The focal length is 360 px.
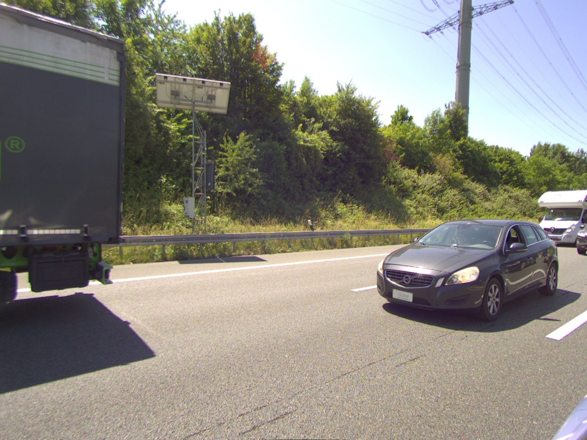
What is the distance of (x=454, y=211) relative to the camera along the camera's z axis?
96.0 feet

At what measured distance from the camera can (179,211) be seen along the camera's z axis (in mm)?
16216

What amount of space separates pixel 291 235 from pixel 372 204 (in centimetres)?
1260

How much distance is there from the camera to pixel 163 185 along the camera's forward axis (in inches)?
672

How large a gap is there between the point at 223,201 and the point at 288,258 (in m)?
6.83

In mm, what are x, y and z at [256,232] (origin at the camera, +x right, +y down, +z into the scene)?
(-1518, 481, 15090)

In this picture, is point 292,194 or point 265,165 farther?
point 292,194

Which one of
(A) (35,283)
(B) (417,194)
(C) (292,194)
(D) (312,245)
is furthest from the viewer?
(B) (417,194)

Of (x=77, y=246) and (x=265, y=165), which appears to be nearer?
(x=77, y=246)

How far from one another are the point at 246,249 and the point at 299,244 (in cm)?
284

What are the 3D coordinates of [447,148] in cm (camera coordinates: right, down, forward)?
(1805, -809, 4196)

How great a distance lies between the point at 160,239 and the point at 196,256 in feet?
4.30

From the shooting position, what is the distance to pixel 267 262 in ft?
37.4

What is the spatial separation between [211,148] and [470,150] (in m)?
37.2

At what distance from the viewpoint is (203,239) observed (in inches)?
518

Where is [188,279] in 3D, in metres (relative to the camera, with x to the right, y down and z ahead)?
(-2.39, 1.30, 8.44)

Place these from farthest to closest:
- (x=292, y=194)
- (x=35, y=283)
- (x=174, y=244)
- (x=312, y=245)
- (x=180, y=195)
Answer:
(x=292, y=194), (x=180, y=195), (x=312, y=245), (x=174, y=244), (x=35, y=283)

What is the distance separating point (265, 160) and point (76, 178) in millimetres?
16141

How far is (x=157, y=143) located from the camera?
1803 centimetres

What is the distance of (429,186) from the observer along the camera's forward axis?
106 feet

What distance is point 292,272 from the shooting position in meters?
9.24

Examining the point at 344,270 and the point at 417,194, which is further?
the point at 417,194

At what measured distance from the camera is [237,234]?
45.8 feet
